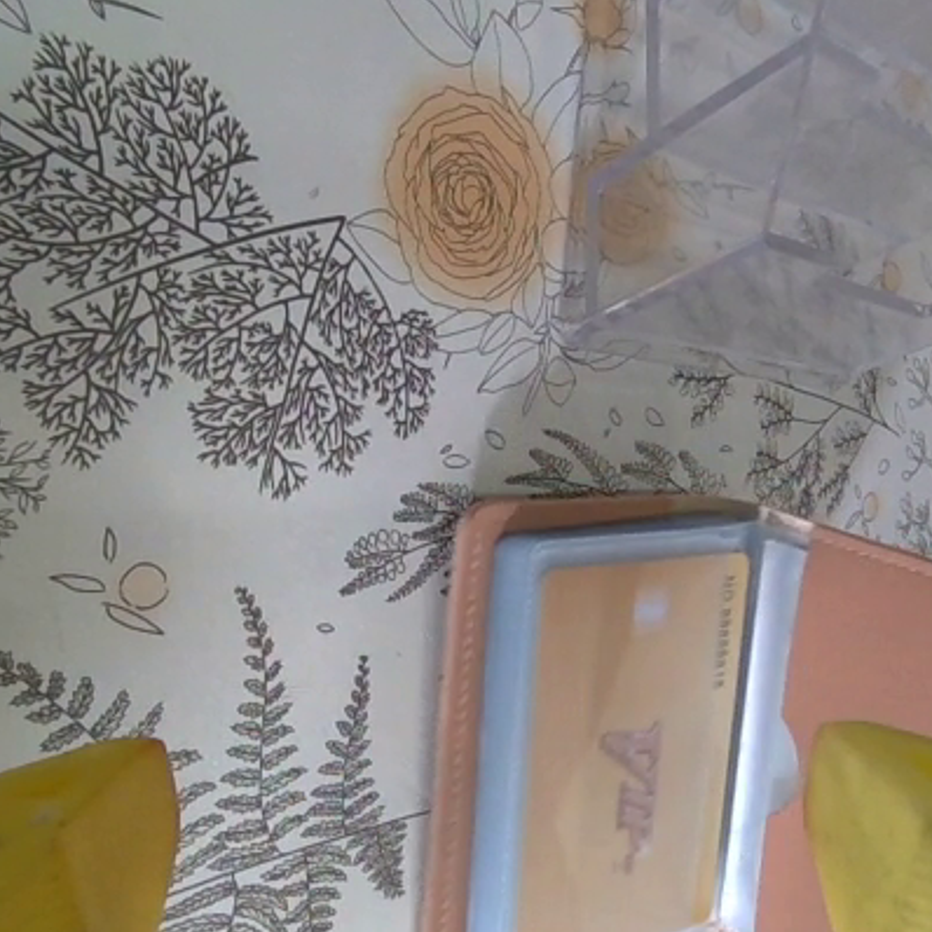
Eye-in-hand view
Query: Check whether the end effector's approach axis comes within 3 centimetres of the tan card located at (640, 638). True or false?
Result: false
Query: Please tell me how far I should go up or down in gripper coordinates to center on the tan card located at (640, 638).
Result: 4.7 centimetres down
